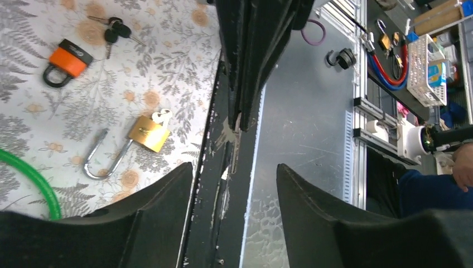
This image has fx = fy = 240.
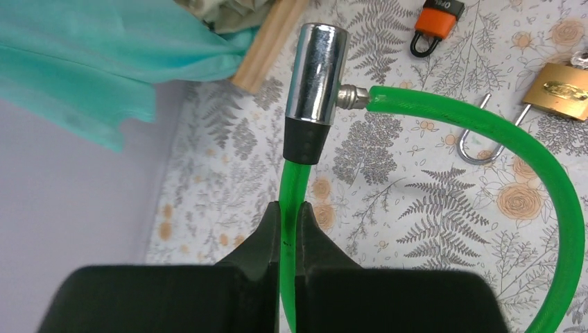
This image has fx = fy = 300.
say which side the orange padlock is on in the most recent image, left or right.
right

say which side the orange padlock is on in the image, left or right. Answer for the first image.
left

